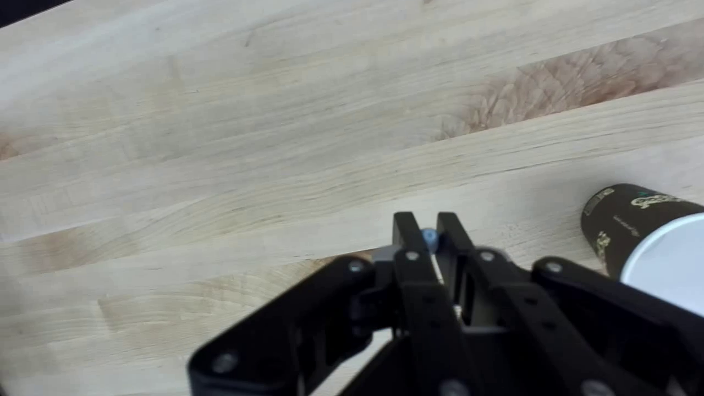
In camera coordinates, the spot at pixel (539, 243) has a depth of thirty-five centimetres.
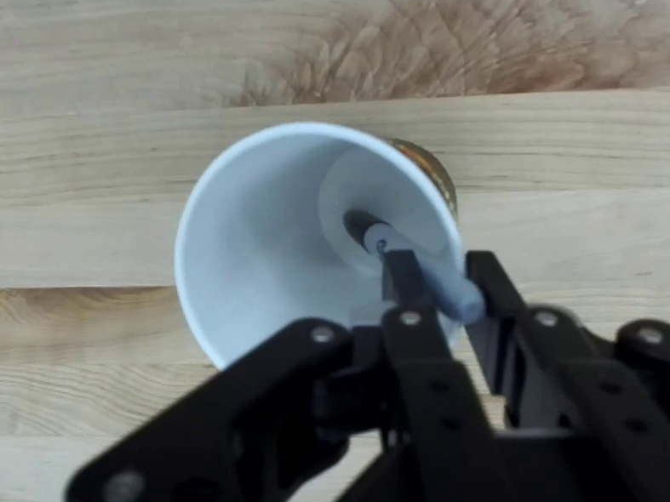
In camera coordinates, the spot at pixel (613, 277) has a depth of twenty-eight centimetres.
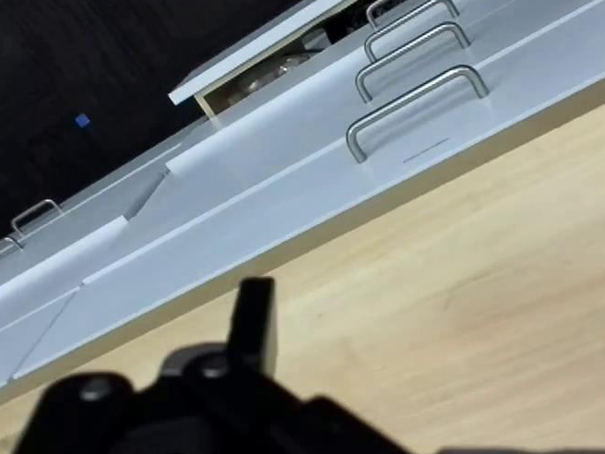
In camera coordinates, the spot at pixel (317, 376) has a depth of forty-seven centimetres.
